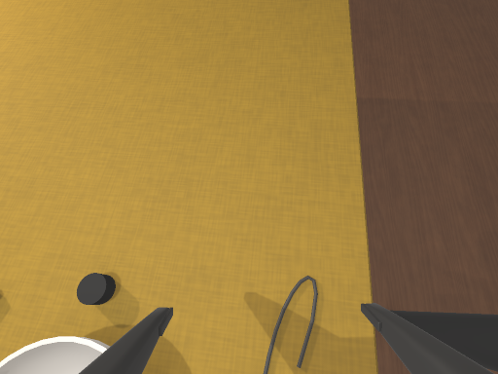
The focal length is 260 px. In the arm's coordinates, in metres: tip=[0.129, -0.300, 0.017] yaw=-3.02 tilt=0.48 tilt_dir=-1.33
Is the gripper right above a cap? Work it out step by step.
Cap: at (95, 289)
Where the gripper would land: (266, 307)
Error right in the image ≈ -0.138 m
Error up in the image ≈ 0.016 m
Image right, in the arm's axes = (cos(yaw), sin(yaw)) = (cos(-3.02), sin(-3.02)) = (-0.993, -0.121)
Image up, in the arm's axes = (-sin(yaw), cos(yaw)) = (0.121, -0.993)
Move = error right × image right + error up × image up = -0.138 × (-0.993, -0.121) + 0.016 × (0.121, -0.993) = (0.139, 0.001) m
Goal = tip + move = (0.129, -0.300) + (0.139, 0.001) = (0.268, -0.299) m
Distance to move = √(0.139² + 0.001²) = 0.139 m
Lined up (within 0.02 m)? 0.139 ≥ 0.02, so no
